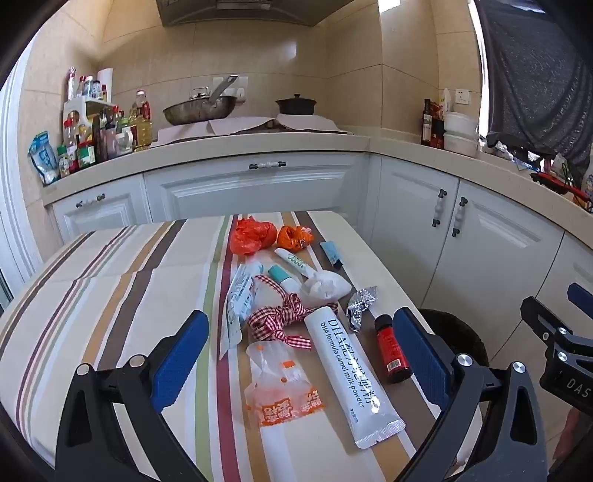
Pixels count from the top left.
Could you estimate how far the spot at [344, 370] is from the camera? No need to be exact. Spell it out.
one hundred fifty-nine millimetres
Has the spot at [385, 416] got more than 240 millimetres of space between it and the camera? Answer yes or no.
no
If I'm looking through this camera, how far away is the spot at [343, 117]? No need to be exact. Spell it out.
one thousand fifty-eight millimetres
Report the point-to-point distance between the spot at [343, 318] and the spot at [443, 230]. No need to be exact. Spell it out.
five hundred thirty-seven millimetres
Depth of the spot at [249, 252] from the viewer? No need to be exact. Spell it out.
three hundred seventeen millimetres
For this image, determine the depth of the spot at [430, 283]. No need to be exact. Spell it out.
six hundred sixty-eight millimetres
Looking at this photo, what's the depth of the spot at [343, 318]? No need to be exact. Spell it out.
two hundred thirty-seven millimetres
